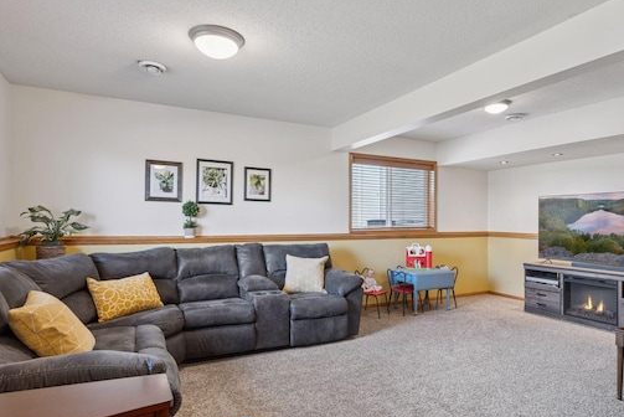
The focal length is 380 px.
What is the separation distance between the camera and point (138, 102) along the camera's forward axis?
4.25 meters

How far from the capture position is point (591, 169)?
16.0ft

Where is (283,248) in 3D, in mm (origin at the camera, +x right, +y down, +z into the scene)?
(-327, 481, 4474)

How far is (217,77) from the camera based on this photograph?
11.3 ft

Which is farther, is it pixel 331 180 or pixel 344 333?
pixel 331 180

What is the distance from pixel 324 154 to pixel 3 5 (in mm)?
3466

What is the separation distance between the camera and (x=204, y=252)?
13.4 feet

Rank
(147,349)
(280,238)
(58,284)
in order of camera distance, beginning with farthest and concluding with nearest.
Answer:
(280,238) > (58,284) > (147,349)

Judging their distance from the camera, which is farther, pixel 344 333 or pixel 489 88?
pixel 344 333

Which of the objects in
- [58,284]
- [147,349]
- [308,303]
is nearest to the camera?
[147,349]

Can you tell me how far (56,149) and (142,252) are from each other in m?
1.34

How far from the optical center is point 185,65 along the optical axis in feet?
10.5

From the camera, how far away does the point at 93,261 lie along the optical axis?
3.55m

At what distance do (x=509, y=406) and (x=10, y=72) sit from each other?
15.8 ft

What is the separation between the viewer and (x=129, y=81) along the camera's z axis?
3623 mm

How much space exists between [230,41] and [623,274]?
468cm

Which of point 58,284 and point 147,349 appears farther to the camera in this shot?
point 58,284

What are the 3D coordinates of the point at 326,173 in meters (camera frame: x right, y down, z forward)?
(0.22, -0.48, 5.19)

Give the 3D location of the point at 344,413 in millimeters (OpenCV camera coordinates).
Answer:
(213, 1329, 2390)

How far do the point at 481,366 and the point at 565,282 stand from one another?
2346 millimetres

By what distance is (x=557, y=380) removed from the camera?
2796 mm

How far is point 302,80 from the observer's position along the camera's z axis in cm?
342

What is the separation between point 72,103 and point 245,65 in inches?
81.1
